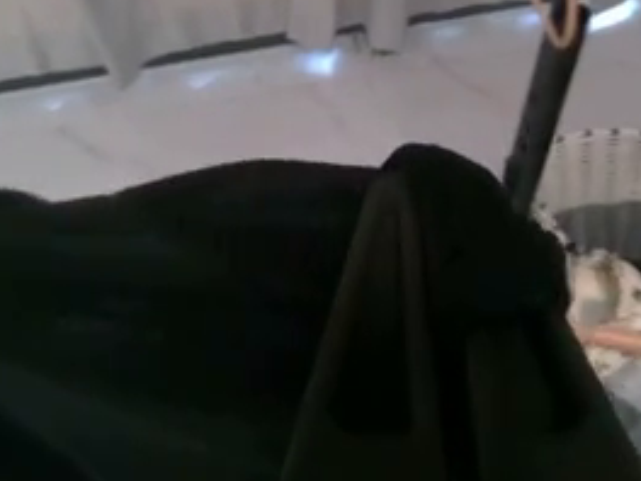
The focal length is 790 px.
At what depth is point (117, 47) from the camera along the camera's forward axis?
1543mm

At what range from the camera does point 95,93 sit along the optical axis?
161.4 centimetres

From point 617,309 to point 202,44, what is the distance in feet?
3.654

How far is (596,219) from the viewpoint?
109.9cm

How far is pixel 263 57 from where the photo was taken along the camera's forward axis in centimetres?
165.2

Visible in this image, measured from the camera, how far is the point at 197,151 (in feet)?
5.016

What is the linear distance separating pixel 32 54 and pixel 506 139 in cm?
95.4

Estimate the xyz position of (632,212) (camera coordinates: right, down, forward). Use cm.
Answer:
(43.7, -3.9, 108.1)

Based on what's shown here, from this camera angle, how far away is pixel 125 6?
4.978ft

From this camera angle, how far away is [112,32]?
59.65 inches

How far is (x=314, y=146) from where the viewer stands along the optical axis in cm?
152.4

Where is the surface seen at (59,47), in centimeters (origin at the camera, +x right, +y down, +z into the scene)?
(-51.5, -38.4, 157.8)

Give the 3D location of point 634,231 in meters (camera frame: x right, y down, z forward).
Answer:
(0.456, -0.012, 1.119)

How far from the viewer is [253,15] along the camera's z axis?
161.9 cm
